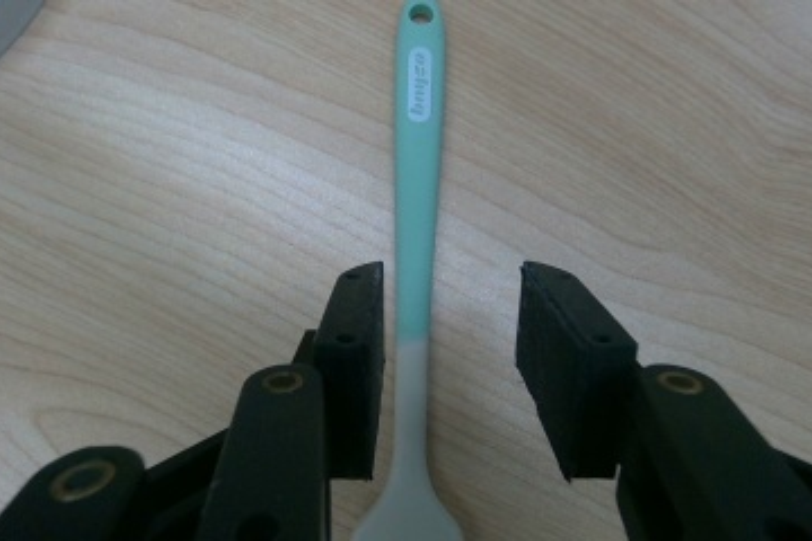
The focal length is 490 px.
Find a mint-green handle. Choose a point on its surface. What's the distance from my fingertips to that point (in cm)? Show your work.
Where the fingertips would meet: at (450, 298), depth ≈ 11.2 cm
Mint-green handle: at (420, 39), depth ≈ 15.2 cm
Forward = object depth - fingertip depth = 15.2 - 11.2 = 4.0 cm
Right of the fingertips ≈ -0.6 cm
Down from the fingertips ≈ -7.8 cm
Straight-line distance = √(forward² + right² + down²) = √(4.0² + (-0.6)² + (-7.8)²) = 8.8 cm
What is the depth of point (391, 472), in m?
0.138
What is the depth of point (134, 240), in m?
0.148
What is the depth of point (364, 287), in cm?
9.0
